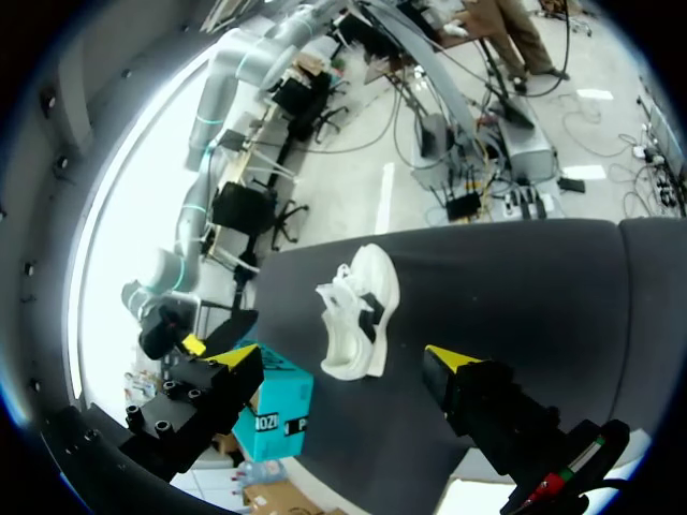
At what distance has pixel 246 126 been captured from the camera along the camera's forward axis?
304.3cm

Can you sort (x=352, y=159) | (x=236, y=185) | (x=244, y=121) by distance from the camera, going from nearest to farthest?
1. (x=236, y=185)
2. (x=352, y=159)
3. (x=244, y=121)

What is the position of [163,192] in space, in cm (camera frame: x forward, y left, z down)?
(223.2, 243.7, -95.7)

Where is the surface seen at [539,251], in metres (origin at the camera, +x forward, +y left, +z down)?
(0.276, -0.327, -0.020)

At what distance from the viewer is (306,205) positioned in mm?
2392

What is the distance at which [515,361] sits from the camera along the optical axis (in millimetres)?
258

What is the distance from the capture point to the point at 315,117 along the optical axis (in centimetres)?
243.4

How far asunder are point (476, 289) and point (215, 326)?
325.0 centimetres

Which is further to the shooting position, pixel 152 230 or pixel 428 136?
pixel 152 230

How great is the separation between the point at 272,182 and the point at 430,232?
367.0cm

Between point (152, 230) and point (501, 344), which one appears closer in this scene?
point (501, 344)

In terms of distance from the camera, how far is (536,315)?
0.256 meters

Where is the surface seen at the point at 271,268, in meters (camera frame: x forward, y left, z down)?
(0.929, 0.310, 0.023)

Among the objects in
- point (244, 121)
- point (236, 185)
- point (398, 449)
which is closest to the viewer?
point (398, 449)

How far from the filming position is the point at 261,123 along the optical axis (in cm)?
267.5

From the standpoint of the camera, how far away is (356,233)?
5.777 ft

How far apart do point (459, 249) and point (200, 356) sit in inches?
19.99

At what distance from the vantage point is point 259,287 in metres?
0.965

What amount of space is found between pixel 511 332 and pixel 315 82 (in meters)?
3.657

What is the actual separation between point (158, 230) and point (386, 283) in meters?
3.120

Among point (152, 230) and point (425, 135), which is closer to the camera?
point (425, 135)

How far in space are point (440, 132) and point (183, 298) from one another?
292.6cm

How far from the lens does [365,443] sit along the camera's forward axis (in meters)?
0.386
